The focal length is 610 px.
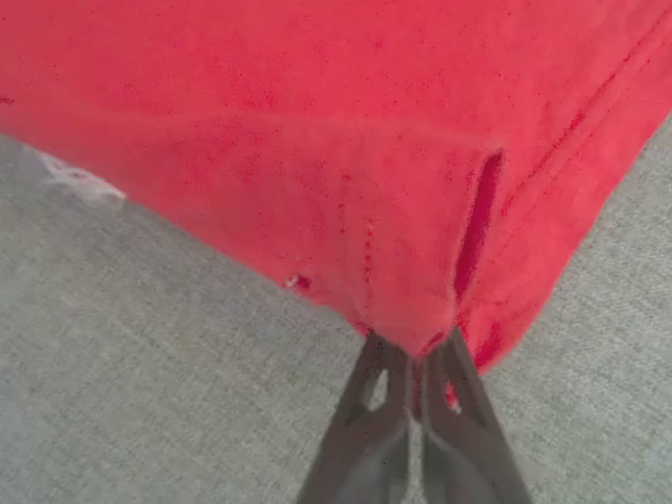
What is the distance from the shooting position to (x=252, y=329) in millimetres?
144

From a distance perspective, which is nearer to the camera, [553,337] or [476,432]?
[476,432]

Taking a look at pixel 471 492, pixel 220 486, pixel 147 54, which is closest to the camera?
pixel 471 492

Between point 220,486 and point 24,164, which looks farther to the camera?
point 24,164

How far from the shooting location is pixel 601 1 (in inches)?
5.75

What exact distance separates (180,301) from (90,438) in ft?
0.12

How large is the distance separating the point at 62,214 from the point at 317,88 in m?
0.07

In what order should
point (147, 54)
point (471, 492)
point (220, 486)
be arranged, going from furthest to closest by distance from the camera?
point (147, 54)
point (220, 486)
point (471, 492)

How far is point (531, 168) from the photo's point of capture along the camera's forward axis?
0.447 feet

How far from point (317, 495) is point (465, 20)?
0.12 metres

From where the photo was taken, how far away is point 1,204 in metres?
0.16

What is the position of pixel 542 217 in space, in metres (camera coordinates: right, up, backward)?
(0.046, 0.008, -0.135)

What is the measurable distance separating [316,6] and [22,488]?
0.13 metres

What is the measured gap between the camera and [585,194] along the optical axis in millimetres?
138

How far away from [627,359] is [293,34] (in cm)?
11.3

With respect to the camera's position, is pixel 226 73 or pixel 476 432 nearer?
pixel 476 432

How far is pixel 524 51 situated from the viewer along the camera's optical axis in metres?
0.14

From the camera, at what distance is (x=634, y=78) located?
0.14 m

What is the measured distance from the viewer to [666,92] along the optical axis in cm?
14.4

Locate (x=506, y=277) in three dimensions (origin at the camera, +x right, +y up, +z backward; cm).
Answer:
(3.7, -0.6, -13.0)

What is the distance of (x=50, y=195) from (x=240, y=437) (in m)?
0.08

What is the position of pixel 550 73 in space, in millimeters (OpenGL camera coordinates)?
(51, 42, -143)

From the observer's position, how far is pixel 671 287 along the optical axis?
0.14m
